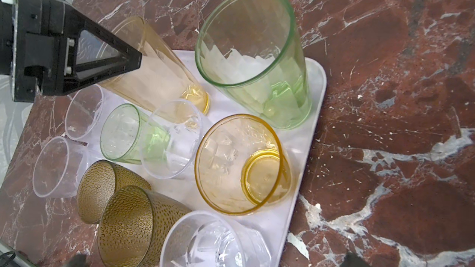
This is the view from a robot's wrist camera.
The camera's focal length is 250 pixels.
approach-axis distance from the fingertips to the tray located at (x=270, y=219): 5.6 in.
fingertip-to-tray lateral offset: Right by 2.4 in.
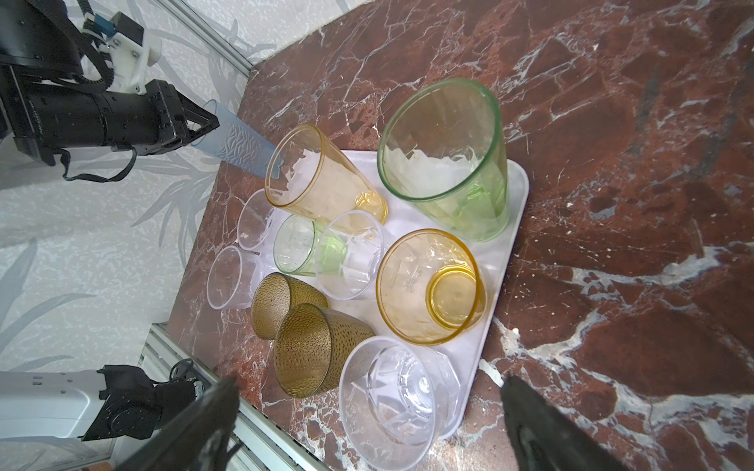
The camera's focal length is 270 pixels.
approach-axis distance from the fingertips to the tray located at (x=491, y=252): 6.7 in.
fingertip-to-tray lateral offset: Right by 4.8 in.
